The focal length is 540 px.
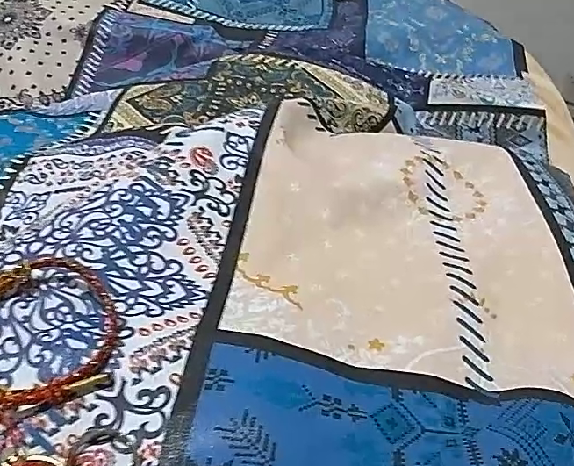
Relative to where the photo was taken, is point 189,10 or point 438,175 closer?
point 438,175

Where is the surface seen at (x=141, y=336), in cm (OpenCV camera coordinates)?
(-4.9, 3.5, 17.8)

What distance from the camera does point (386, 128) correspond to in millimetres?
431

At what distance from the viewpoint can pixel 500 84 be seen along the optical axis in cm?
57.3

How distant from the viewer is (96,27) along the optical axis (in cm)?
62.3

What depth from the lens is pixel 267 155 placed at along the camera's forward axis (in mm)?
283

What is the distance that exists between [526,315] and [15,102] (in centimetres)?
55.2

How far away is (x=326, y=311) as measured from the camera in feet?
0.689

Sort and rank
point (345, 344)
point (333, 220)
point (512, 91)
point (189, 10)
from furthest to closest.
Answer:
point (189, 10)
point (512, 91)
point (333, 220)
point (345, 344)

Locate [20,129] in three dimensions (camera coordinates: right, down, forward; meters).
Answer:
(-0.224, -0.101, 0.432)

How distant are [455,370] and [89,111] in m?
0.392

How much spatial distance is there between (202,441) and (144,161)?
0.159 metres

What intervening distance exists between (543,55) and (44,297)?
1.644 metres

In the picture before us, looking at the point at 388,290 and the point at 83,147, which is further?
the point at 83,147

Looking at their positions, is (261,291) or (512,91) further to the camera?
(512,91)

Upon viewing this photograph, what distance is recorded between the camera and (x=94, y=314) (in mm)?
188

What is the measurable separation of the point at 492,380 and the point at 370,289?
0.064 m

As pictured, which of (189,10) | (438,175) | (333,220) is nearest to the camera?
(333,220)

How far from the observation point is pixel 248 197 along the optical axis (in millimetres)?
260

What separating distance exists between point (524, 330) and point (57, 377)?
19.0 centimetres

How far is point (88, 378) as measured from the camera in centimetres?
15.8

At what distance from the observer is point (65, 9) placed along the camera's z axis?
621 millimetres

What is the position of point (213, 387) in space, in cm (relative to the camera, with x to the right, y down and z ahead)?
(-2.3, 4.8, 16.4)
